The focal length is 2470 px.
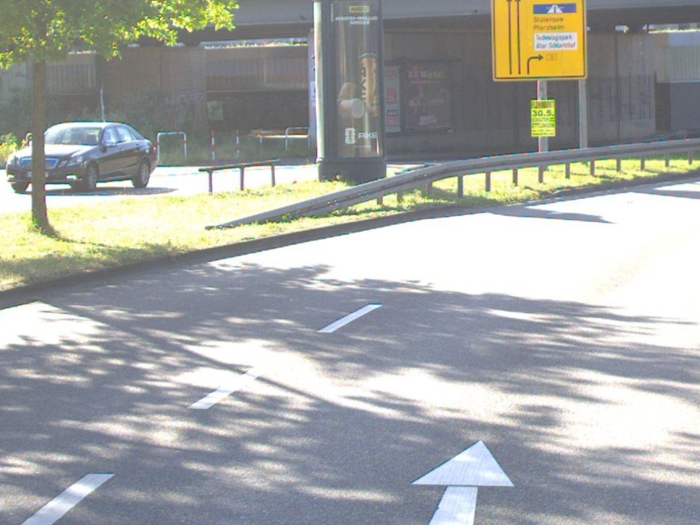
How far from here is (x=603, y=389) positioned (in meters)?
17.1

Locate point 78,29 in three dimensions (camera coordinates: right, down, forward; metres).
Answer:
(-3.57, -3.05, 32.62)

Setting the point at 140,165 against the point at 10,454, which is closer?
the point at 10,454

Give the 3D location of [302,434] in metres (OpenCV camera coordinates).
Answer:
(-0.27, 0.97, 14.06)

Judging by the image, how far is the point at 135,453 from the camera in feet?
43.3

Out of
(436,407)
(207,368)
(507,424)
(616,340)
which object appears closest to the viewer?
(507,424)

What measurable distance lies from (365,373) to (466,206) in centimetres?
2678

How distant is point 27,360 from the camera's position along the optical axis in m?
18.0

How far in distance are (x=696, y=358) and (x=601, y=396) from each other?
3149mm

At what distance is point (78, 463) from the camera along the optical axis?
1269cm

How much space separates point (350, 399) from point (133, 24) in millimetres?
17230

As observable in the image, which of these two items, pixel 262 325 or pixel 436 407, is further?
pixel 262 325

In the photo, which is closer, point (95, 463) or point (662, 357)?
point (95, 463)

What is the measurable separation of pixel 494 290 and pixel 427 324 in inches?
192

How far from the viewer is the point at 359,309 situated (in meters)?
23.6

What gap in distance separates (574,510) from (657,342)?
9.84 m

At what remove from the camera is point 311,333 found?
20876mm

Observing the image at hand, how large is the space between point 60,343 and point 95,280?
19.0 feet

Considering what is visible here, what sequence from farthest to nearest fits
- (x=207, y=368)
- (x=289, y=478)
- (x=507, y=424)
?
(x=207, y=368) → (x=507, y=424) → (x=289, y=478)

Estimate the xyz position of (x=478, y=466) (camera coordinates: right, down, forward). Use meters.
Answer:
(0.66, 1.05, 12.72)

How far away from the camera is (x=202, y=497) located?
11.4 m

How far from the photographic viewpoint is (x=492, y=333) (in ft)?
69.8

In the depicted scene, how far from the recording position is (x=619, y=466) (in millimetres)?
12796
